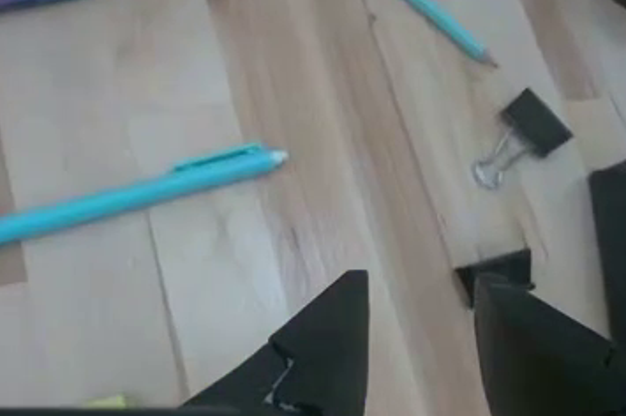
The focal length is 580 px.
Is the teal pen at <247, 163> beyond where the jaws end up after a 31 cm advance along their pointing direction?
(A) Yes
(B) No
B
Is the pointing axis of your fingers within 2.5 cm of the teal pen at <247, 163>?
(A) Yes
(B) No
B
